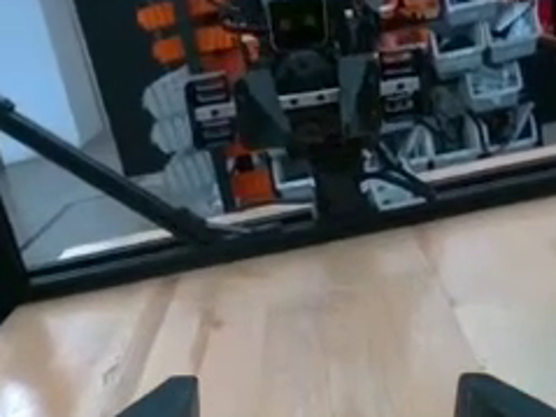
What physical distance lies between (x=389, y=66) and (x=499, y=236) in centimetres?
19.5

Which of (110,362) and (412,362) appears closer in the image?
(412,362)

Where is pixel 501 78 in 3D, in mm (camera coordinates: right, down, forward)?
(654, -377, 2275)

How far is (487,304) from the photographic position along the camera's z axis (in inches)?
21.70

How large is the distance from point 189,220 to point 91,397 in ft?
0.857

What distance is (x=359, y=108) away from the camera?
0.557 m

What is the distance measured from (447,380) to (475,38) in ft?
6.366

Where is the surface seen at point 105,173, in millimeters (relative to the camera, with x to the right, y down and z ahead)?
(-171, -33, 747)

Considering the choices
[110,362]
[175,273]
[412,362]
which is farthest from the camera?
[175,273]

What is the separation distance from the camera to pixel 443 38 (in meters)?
2.264

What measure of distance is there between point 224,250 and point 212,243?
1.4 centimetres

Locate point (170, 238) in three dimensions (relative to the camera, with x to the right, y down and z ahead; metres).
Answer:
(-0.116, 0.034, 0.806)

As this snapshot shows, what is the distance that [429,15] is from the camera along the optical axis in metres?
2.249

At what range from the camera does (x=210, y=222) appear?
787 mm

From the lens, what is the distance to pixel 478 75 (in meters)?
2.278

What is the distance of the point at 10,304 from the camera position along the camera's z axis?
77.5 cm

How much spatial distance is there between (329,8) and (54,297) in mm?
420

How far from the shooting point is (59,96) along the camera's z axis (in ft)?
14.861

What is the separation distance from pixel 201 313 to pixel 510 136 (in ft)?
6.195

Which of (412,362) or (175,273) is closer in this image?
(412,362)

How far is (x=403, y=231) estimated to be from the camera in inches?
29.35

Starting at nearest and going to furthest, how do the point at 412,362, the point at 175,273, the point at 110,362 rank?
the point at 412,362 → the point at 110,362 → the point at 175,273
